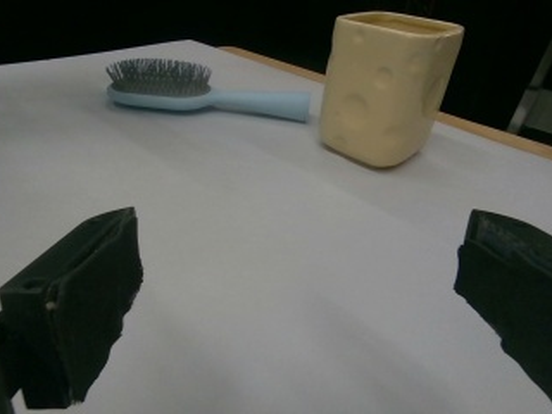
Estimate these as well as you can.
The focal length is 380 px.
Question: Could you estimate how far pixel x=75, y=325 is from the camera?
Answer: Around 63mm

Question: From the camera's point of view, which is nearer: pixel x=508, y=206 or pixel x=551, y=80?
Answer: Pixel x=508, y=206

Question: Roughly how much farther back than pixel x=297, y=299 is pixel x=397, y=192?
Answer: Around 99mm

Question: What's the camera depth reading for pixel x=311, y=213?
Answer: Around 270mm

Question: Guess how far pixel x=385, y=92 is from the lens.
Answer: Around 288mm

